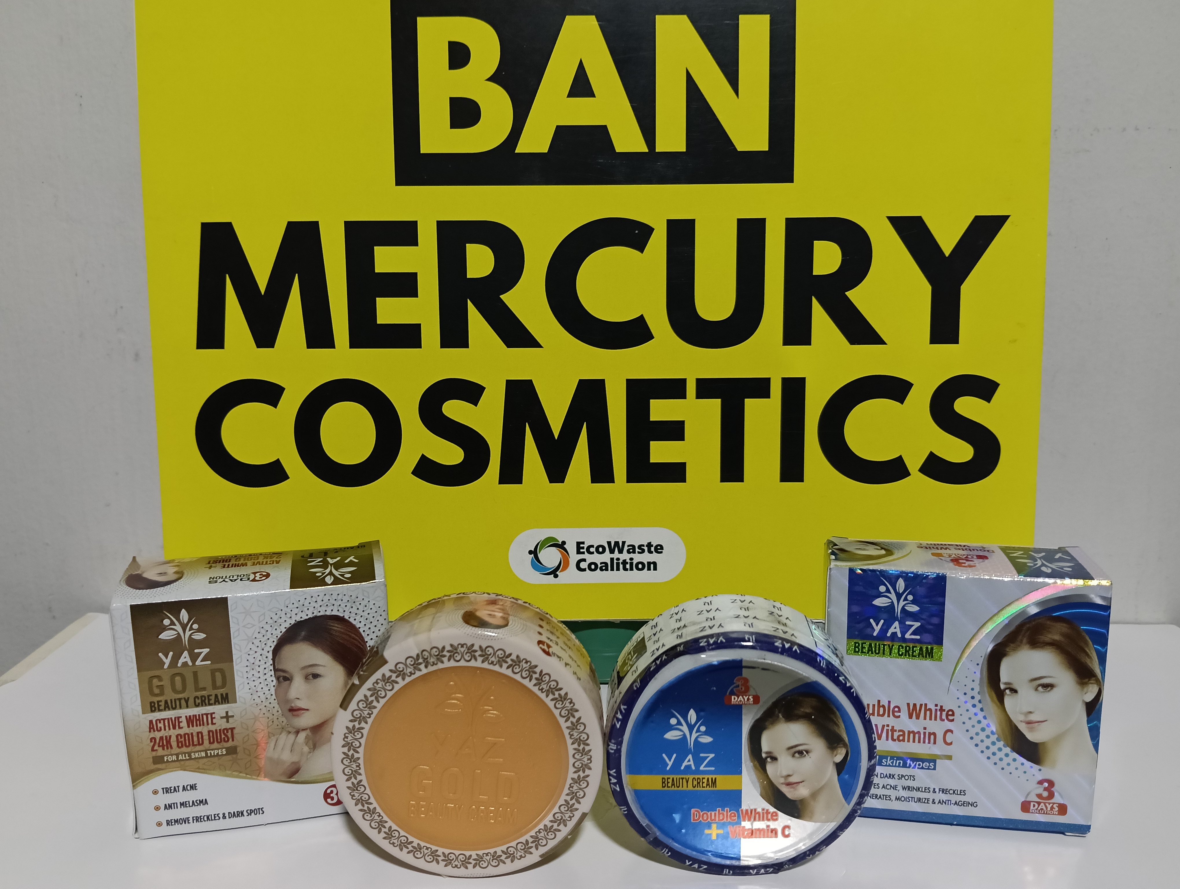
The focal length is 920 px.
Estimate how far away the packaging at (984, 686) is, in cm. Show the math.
Opposite edges: (967, 544), (967, 826)
Real size ≈ 7.7 cm
Size in pixels = 826 − 544 = 282 px
Depth = focal length × real size ÷ size in pixels = 920 × 7.7 ÷ 282 = 25.1 cm
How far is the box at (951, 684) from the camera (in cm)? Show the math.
Opposite edges: (969, 542), (969, 826)
Real size ≈ 7.8 cm
Size in pixels = 826 − 542 = 284 px
Depth = focal length × real size ÷ size in pixels = 920 × 7.8 ÷ 284 = 25.3 cm
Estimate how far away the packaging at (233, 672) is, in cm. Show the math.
Opposite edges: (247, 553), (247, 825)
Real size ≈ 7.7 cm
Size in pixels = 825 − 553 = 272 px
Depth = focal length × real size ÷ size in pixels = 920 × 7.7 ÷ 272 = 26.0 cm
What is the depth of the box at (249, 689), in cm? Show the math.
Opposite edges: (245, 554), (245, 826)
Real size ≈ 7.7 cm
Size in pixels = 826 − 554 = 272 px
Depth = focal length × real size ÷ size in pixels = 920 × 7.7 ÷ 272 = 26.0 cm
